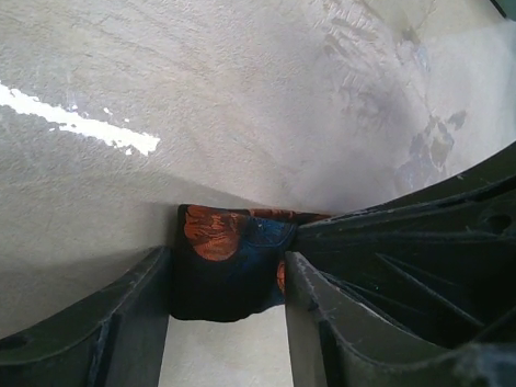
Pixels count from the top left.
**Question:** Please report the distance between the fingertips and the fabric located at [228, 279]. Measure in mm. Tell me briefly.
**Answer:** That's about 7 mm.

